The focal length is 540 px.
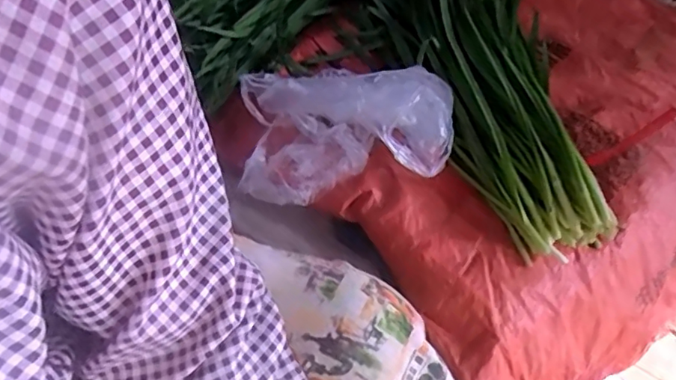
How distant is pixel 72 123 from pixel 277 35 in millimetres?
439

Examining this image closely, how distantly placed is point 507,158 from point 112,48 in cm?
38.4

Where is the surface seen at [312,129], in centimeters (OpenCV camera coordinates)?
(-2.6, -6.1, 54.6)

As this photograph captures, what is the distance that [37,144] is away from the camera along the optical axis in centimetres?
19.4

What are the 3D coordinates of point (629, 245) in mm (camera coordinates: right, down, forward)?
(290, 56, 549)

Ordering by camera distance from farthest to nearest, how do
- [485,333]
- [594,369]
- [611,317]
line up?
[594,369] > [611,317] > [485,333]

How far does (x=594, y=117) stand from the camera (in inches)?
24.96

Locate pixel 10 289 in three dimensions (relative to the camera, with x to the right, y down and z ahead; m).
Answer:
(-0.132, 0.040, 0.216)

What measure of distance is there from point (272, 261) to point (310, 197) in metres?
0.10

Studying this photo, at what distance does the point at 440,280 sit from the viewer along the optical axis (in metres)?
0.49

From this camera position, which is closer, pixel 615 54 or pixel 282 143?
pixel 282 143

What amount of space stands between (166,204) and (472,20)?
438 millimetres

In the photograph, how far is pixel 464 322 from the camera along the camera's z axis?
483 millimetres

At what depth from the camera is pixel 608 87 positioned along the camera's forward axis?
0.65 meters

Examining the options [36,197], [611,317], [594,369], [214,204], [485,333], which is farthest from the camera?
[594,369]

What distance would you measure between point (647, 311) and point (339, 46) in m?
0.45

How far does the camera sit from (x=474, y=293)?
0.48m

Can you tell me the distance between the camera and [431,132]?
0.47m

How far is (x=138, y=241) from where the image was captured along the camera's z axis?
0.956 ft

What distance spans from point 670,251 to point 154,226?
1.768 ft

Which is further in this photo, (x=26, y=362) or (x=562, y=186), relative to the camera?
(x=562, y=186)

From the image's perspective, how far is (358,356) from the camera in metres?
0.38
